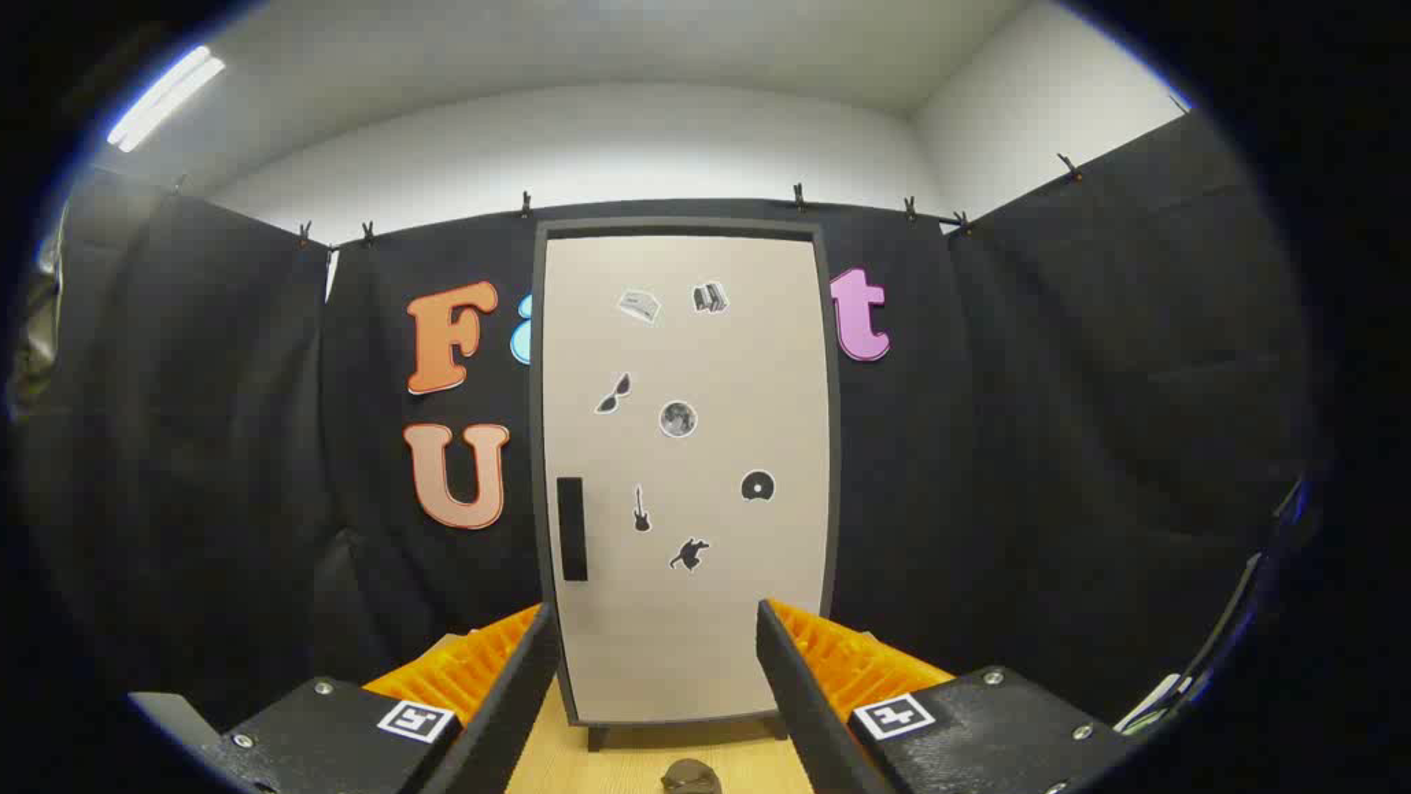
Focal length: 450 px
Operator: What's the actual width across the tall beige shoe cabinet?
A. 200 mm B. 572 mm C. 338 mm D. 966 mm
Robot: C.
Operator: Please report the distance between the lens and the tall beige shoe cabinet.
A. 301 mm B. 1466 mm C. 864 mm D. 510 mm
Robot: D.
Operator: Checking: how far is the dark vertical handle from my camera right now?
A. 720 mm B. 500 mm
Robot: B.
